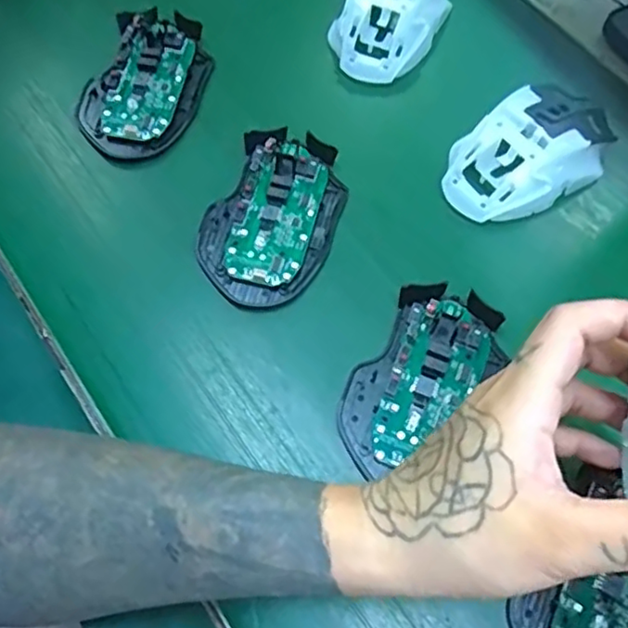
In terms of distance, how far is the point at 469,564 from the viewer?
0.215 m

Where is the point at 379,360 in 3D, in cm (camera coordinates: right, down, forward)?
(3.6, 2.6, 34.6)

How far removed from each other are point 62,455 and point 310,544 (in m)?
0.108

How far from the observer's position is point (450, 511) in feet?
0.727

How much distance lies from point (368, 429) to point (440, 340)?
65mm

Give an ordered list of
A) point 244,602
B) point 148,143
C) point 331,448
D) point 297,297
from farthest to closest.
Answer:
point 148,143, point 297,297, point 331,448, point 244,602

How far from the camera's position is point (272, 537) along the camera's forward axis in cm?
23.5

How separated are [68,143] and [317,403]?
0.768 ft

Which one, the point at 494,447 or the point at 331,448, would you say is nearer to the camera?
the point at 494,447

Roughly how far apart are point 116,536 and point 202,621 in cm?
7.9

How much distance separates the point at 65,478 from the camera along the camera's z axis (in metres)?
0.250

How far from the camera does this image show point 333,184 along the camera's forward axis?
39.6cm

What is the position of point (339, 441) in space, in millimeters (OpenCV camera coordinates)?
(13, 67, 328)

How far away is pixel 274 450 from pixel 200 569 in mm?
90

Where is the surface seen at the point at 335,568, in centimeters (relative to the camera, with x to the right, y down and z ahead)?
(0.8, 9.4, 23.1)

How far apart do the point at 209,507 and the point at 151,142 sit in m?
0.256

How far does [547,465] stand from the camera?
0.226m

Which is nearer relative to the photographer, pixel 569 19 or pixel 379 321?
pixel 379 321

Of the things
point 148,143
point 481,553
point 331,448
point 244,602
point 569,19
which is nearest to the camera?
point 481,553

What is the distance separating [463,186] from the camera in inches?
15.31

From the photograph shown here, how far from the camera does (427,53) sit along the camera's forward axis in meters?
0.448

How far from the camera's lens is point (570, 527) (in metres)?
0.208

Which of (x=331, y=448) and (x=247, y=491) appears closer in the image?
(x=247, y=491)
